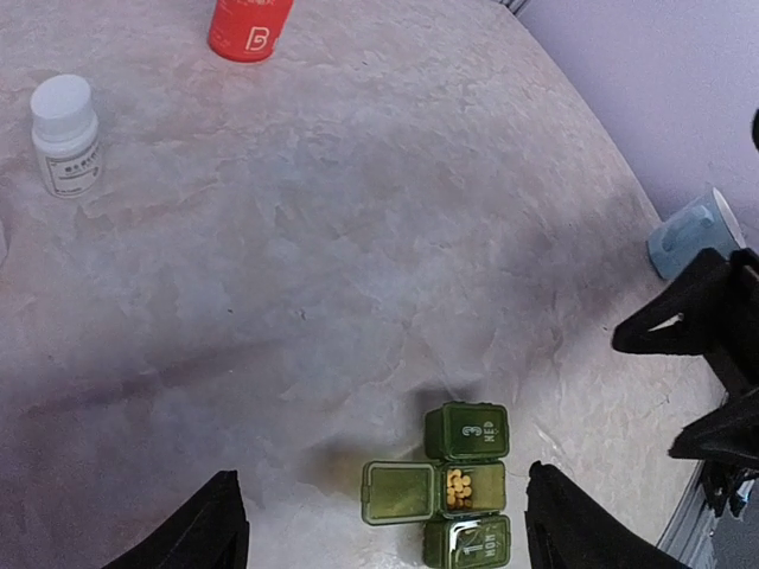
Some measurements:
Prompt: Which way could the white pill bottle at <64, 119> slide in the image and risk hitting the blue mug, left or right?
Response: Right

Prompt: A point further along the ray from the white pill bottle at <64, 119> past the blue mug lies on which side of the blue mug, left or right?
Response: Right

Prompt: If a lamp at the camera lit two equally pale objects, which would get more light, the white pill bottle at <64, 119> or the blue mug?
Response: The white pill bottle

Prompt: If a flash went off at the camera, which object would its light reach last, the white pill bottle at <64, 119> or the blue mug?
Response: The blue mug

